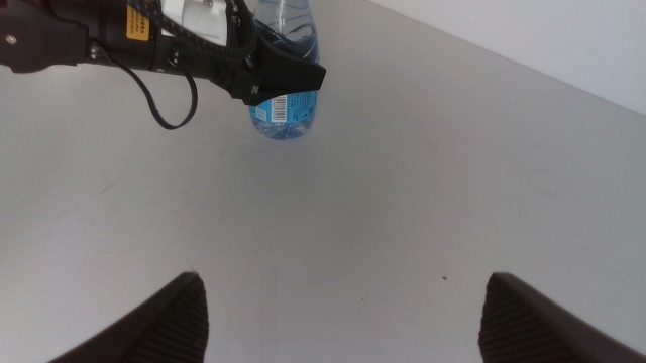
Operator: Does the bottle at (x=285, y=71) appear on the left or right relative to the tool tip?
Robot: Pretty sure it's left.
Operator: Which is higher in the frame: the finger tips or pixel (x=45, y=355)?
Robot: The finger tips are higher in the frame.
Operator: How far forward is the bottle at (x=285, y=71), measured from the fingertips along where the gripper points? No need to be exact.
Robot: Roughly 29 cm ahead of the tips.
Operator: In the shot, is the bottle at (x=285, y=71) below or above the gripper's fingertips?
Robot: In the shot, the bottle at (x=285, y=71) is above the gripper's fingertips.
